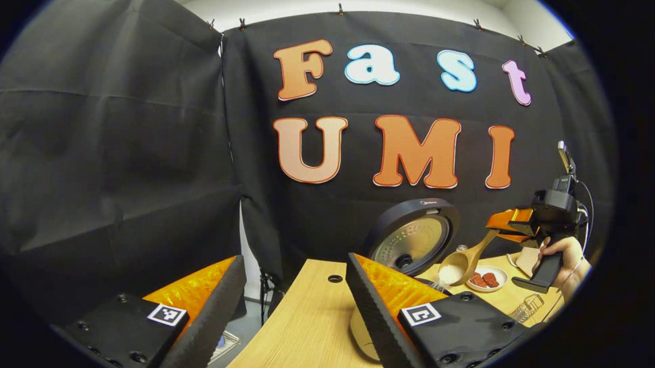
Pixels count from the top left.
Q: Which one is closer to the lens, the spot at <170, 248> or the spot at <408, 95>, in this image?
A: Should be the spot at <170, 248>.
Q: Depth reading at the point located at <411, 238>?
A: The depth is 43.3 centimetres.
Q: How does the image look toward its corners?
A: Dark, with a rounded fisheye edge.
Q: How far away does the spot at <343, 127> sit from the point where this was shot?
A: Maybe 85.2 centimetres.
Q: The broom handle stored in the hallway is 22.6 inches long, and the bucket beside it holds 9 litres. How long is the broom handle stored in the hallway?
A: 22.6 inches.
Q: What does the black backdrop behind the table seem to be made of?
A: Fabric.
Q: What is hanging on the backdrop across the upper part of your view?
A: Large colourful cut-out letters are hanging there.
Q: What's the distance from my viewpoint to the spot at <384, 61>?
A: Roughly 77.1 centimetres from the viewpoint.
